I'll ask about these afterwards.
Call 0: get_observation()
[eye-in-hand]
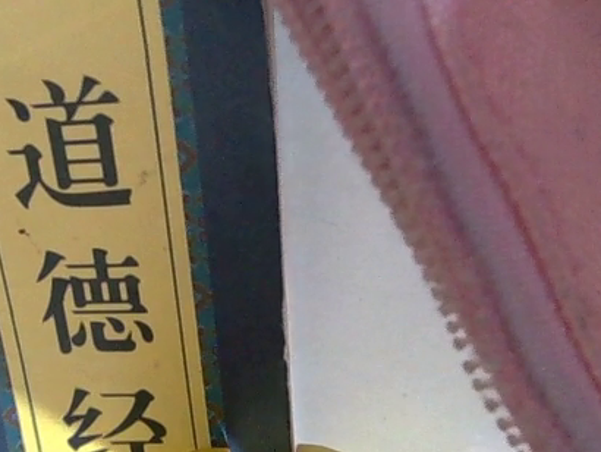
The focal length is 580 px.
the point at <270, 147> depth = 7.1 cm
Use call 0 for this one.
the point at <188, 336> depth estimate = 7.7 cm
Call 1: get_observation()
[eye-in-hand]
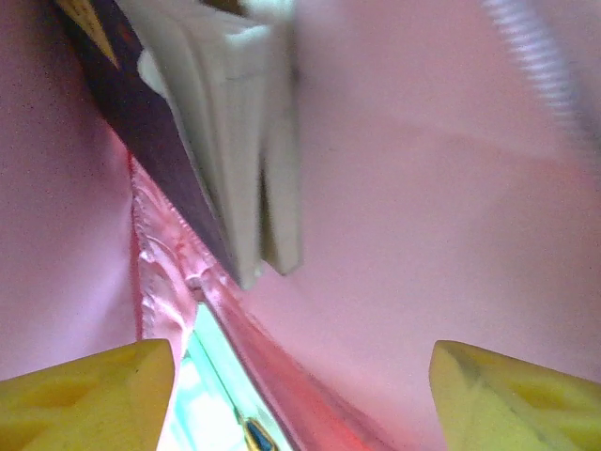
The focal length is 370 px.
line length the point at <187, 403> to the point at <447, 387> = 58.8 cm
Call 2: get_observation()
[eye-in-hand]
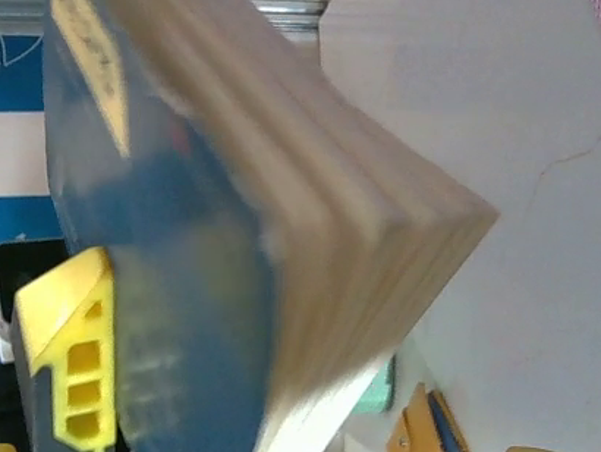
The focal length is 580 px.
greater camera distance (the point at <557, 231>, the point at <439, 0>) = The point at <439, 0>
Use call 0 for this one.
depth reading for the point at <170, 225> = 7.3 cm
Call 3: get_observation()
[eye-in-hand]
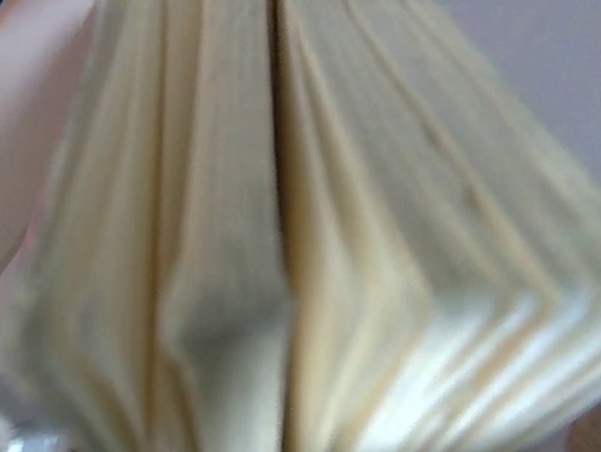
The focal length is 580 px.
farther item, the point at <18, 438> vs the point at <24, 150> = The point at <24, 150>
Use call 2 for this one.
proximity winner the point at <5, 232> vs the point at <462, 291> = The point at <462, 291>
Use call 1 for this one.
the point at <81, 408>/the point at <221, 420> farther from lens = The point at <221, 420>
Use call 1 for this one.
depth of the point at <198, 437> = 56.9 cm
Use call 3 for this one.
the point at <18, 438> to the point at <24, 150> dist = 51.2 cm
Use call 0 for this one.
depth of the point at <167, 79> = 6.7 cm
